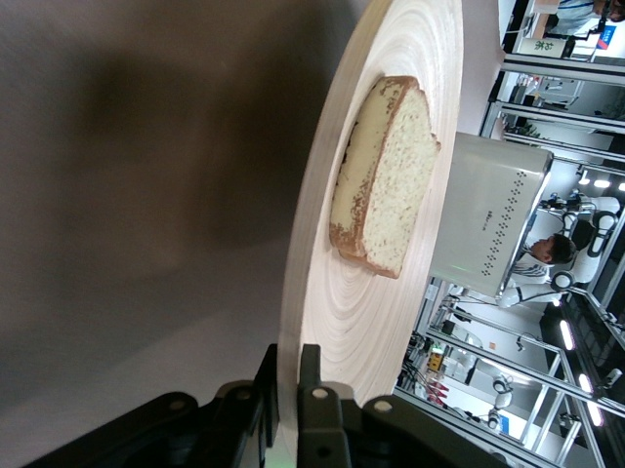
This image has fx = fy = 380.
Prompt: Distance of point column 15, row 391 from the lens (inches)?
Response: About 5.0 inches.

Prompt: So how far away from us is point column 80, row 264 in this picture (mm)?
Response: That's 134 millimetres.

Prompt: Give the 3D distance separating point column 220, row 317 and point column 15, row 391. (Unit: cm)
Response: 10.7 centimetres or so.

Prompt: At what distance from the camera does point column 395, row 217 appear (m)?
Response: It's 0.190 metres away.

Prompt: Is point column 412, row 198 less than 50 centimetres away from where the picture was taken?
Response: yes

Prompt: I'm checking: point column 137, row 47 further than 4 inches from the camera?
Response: yes

